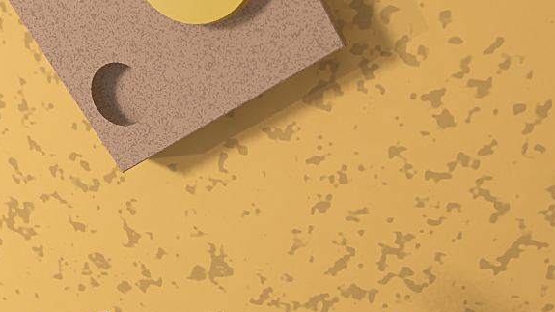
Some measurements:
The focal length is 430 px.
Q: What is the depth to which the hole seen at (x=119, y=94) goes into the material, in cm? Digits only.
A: 0.7
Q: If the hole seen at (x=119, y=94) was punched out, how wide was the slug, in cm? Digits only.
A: 2.6
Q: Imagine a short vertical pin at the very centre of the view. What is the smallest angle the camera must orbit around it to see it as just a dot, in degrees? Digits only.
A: 21
